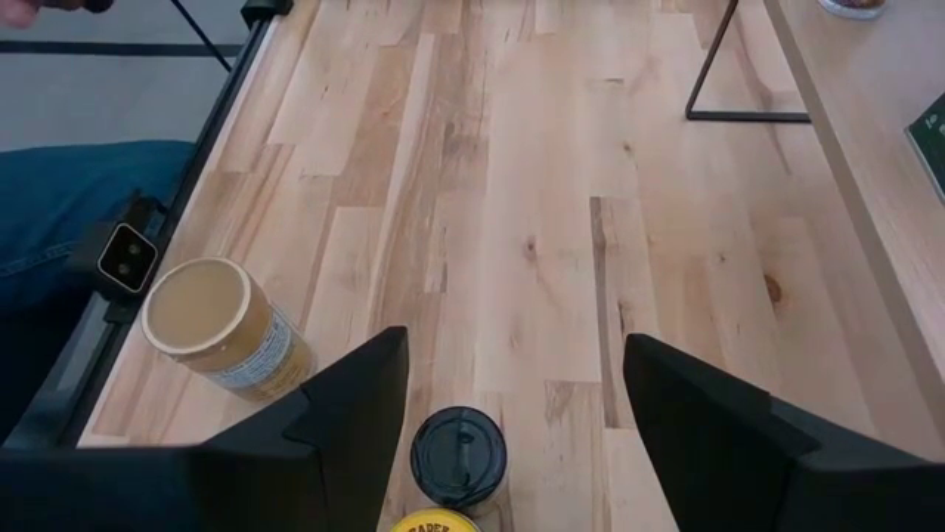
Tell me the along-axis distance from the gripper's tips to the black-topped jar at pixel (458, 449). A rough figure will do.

about 0.08m

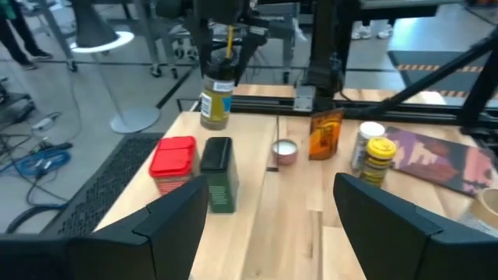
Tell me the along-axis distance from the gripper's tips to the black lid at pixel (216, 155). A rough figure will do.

about 0.17m

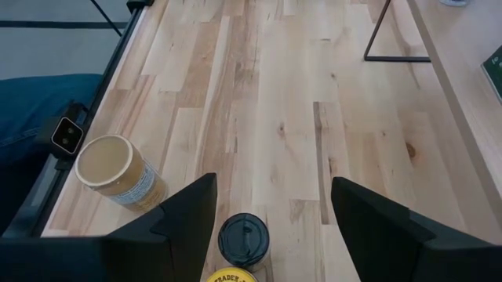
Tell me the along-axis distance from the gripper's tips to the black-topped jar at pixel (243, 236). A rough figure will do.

about 0.08m

